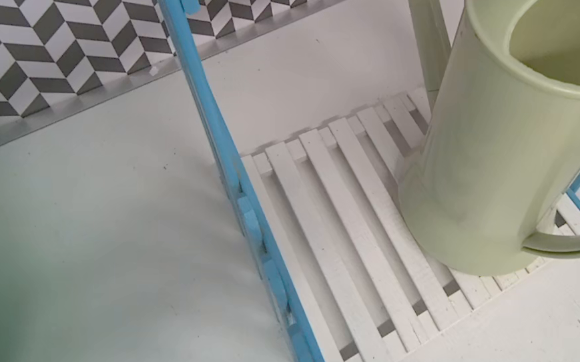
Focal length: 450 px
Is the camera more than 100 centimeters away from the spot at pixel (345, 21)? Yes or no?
no
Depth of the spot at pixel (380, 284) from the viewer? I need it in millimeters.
388 millimeters
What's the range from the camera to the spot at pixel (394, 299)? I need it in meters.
0.381 meters
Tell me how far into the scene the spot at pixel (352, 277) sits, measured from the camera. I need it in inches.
15.6 inches
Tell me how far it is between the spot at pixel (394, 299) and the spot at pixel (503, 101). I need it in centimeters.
21.0 centimeters
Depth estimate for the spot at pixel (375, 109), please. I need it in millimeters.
465 millimeters
